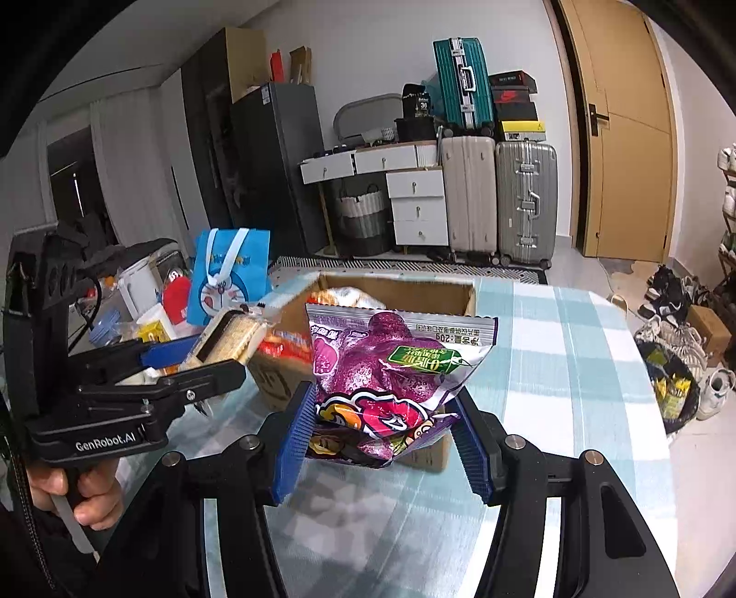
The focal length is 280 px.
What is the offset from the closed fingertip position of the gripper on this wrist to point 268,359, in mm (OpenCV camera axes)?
(-100, 0, 104)

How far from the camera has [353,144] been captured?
1809mm

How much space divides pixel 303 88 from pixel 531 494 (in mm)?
2547

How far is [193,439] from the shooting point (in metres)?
0.28

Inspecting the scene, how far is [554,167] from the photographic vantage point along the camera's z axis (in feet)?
3.73

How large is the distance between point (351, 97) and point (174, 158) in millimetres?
2145

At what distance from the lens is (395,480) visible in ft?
0.73

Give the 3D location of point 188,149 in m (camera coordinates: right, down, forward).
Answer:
(-2.031, -1.788, 2.047)

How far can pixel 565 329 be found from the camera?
0.35 m

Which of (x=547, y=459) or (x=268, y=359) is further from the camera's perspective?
(x=268, y=359)

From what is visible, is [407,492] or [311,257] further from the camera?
[311,257]

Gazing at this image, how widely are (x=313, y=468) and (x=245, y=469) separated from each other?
0.692 feet

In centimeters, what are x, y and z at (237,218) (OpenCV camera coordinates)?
(-139.2, -97.3, 236.3)

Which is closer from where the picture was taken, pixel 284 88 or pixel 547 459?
pixel 547 459

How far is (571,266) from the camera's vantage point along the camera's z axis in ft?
4.87

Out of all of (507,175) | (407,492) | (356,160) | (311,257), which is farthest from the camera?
(311,257)

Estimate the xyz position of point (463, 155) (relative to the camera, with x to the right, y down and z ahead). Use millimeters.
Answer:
(460, -912, 1336)

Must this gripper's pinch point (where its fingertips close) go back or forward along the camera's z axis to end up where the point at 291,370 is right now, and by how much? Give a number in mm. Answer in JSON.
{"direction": "forward", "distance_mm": 95}

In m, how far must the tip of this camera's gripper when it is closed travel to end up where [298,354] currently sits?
0.14

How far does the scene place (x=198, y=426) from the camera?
30.4 cm

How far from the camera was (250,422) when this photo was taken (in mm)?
307

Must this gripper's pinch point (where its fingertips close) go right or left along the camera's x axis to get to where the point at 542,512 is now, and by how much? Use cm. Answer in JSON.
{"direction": "right", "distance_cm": 3.6}

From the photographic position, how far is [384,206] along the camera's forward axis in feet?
6.14

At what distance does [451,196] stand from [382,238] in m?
0.63

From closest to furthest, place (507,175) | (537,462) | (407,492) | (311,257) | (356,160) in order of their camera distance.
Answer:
(537,462)
(407,492)
(507,175)
(356,160)
(311,257)

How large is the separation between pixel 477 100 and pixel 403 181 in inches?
27.63

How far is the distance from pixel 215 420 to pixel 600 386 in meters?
0.49
